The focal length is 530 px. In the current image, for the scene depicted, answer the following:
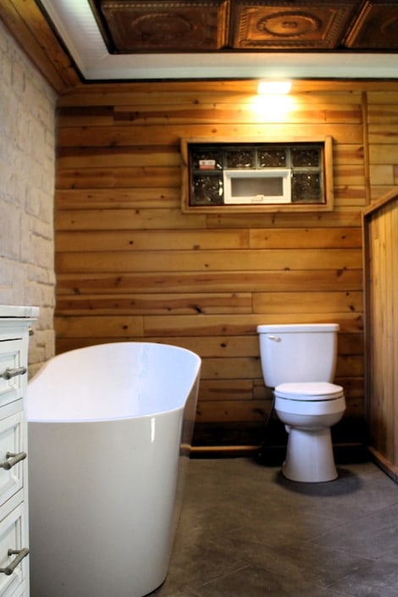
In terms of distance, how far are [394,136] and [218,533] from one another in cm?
259

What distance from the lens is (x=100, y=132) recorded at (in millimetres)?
3363

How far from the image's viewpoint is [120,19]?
2.77 metres

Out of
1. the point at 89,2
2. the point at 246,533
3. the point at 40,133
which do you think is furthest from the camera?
the point at 40,133

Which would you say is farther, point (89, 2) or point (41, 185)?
point (41, 185)

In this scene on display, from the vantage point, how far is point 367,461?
3099mm

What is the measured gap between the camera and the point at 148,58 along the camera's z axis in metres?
3.21

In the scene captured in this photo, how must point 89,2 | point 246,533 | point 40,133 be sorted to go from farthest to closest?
point 40,133
point 89,2
point 246,533

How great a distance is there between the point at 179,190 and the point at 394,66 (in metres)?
1.54

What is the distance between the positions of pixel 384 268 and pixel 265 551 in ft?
5.50

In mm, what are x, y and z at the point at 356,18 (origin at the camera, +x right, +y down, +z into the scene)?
(816, -1456, 2736)

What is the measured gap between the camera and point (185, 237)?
3.32 metres

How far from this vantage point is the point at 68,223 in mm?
3323

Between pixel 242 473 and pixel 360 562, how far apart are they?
3.71ft

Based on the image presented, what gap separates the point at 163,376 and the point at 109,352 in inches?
13.3

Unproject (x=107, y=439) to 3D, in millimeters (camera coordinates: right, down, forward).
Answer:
(-267, 417, 1568)

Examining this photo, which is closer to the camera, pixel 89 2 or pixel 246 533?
pixel 246 533

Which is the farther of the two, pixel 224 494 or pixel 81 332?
pixel 81 332

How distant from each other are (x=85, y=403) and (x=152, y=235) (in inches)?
43.9

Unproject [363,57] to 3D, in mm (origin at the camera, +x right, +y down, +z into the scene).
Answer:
(997, -1460, 3186)

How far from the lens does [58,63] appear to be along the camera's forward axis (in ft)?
9.79

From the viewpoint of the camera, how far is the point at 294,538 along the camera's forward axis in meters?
2.05

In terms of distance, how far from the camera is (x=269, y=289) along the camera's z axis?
3.29m
